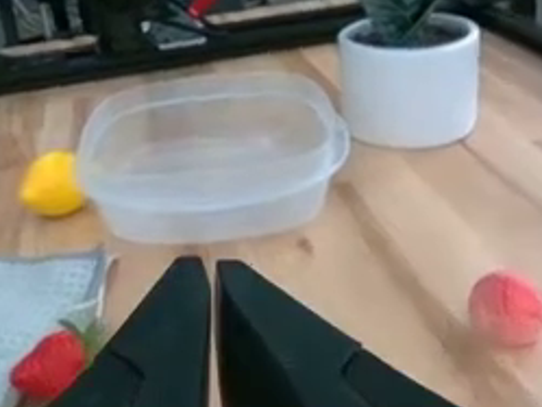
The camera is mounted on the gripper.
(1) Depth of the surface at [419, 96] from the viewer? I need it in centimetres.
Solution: 50.0 cm.
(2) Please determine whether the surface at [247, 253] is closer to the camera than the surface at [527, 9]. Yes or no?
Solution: Yes.
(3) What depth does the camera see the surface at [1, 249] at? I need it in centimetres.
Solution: 43.1 cm.
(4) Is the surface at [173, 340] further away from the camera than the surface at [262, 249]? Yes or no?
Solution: No.
